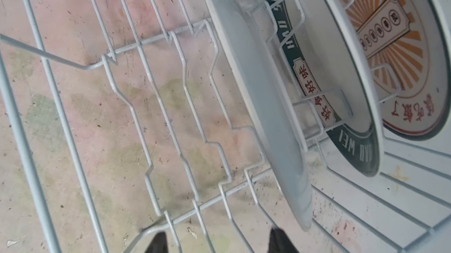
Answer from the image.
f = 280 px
Q: How much left-right adjustment before the fingers are lined up with the sunburst plate seen at (402, 35)? I need it in inches. Round it. Answer in JSON. Positive means right.
A: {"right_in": 5}
Q: Along the gripper's forward direction, how far do the fingertips have left to the sunburst plate seen at (402, 35)? I need it in inches. Round it. Answer in JSON.
A: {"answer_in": 5}
